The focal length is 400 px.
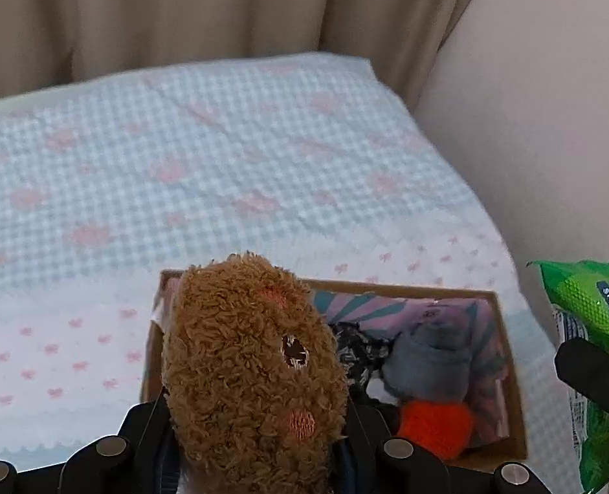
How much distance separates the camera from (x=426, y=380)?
1.086 feet

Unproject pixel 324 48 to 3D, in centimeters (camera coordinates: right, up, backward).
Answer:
(5.1, 41.5, -76.6)

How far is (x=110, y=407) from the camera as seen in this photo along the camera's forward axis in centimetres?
32.8

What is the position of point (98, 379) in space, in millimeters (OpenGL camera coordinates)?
(-200, -129, -340)

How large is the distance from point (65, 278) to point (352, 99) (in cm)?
52.1

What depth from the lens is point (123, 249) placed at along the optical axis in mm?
427

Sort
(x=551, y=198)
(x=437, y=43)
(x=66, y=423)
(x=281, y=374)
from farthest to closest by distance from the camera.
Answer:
1. (x=437, y=43)
2. (x=551, y=198)
3. (x=66, y=423)
4. (x=281, y=374)

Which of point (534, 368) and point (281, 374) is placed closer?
point (281, 374)

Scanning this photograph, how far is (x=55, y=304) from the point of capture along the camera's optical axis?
371 millimetres

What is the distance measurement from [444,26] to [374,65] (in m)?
0.192

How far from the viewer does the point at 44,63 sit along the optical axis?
567 millimetres

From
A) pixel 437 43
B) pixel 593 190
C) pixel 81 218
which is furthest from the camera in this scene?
pixel 437 43

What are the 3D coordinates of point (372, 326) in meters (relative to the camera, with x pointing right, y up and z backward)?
(0.064, -0.073, -0.365)

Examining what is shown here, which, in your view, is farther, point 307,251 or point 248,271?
point 307,251

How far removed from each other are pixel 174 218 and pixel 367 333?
26.2 cm

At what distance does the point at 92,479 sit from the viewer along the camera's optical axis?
0.056 m

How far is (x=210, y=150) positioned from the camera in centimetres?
52.7

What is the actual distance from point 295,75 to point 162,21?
0.834ft

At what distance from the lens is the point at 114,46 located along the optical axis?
0.591 meters

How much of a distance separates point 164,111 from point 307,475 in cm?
54.9

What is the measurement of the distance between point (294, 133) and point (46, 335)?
42.9cm

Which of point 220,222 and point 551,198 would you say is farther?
point 551,198

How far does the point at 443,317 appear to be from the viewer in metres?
0.367
